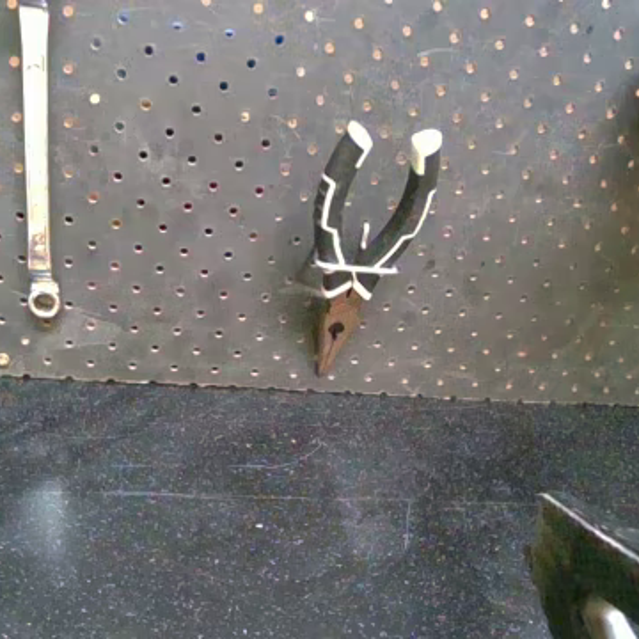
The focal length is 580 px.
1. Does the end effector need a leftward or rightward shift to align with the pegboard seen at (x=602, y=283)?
Right.
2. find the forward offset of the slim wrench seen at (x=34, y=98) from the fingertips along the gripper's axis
About 22.4 cm.
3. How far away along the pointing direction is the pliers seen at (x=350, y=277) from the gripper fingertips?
About 22.9 cm.
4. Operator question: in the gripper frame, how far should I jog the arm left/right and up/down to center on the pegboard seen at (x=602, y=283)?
21.7 cm right, 6.9 cm down.
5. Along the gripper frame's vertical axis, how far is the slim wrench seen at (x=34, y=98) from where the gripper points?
4.6 cm up.
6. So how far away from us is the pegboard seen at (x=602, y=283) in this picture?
About 36.8 cm.
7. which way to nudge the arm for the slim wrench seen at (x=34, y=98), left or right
Left.
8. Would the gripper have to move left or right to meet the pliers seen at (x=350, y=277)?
Right.
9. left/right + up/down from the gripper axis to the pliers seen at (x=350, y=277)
4.7 cm right, 4.7 cm down.
